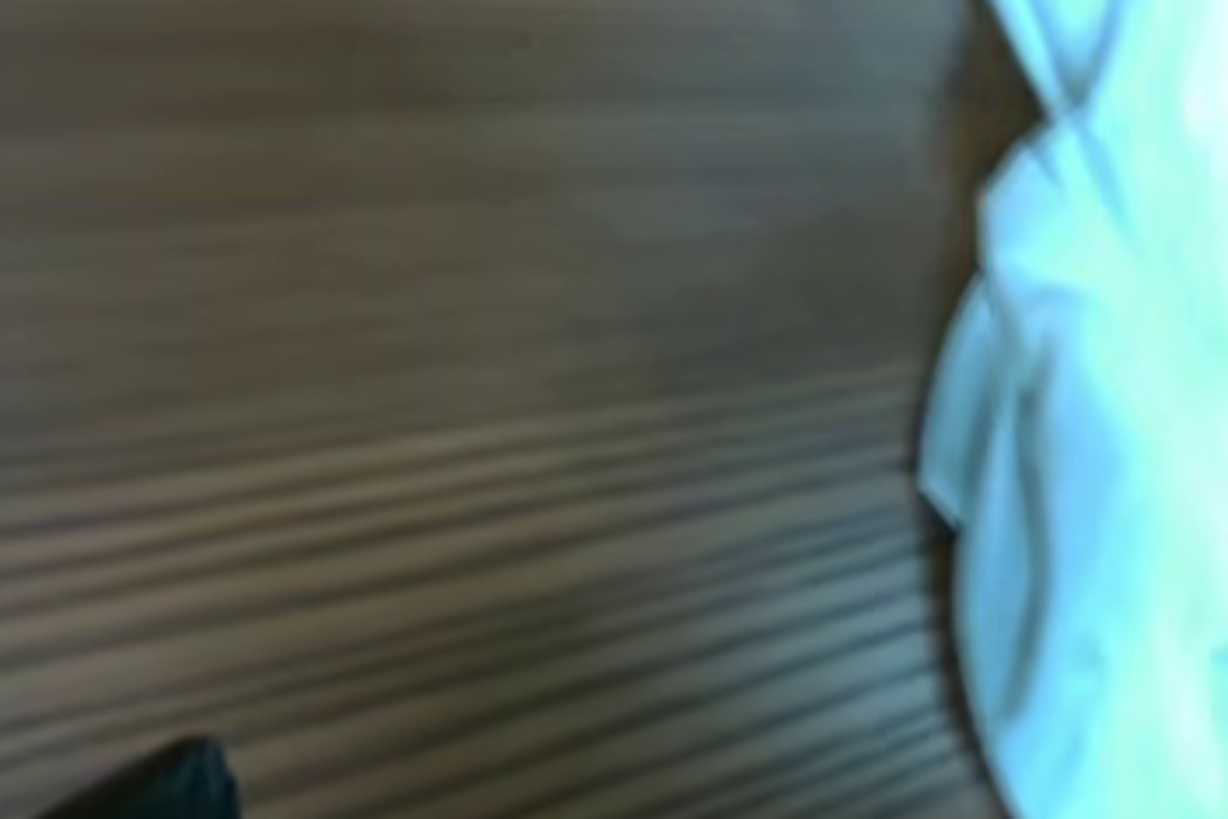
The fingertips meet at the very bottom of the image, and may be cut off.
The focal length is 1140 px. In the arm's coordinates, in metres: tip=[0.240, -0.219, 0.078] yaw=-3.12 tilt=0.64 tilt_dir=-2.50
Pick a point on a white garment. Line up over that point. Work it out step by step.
White garment: pixel (1201, 474)
Spot straight below the gripper: (442, 553)
Error right in the picture: about 0.168 m
Error up in the picture: about -0.001 m
Picture right, in the arm's axes = (cos(yaw), sin(yaw)) = (cos(-3.12), sin(-3.12)) = (-1.000, -0.022)
Picture up, in the arm's axes = (-sin(yaw), cos(yaw)) = (0.022, -1.000)
Move = error right * picture right + error up * picture up = 0.168 * (-1.000, -0.022) + (-0.001) * (0.022, -1.000) = (-0.168, -0.003) m
Goal = tip + move = (0.240, -0.219) + (-0.168, -0.003) = (0.072, -0.222) m
Distance to move = sqrt((-0.168)^2 + (-0.003)^2) = 0.168 m
Already lined up (within 0.02 m)? 0.168 >= 0.02, so no
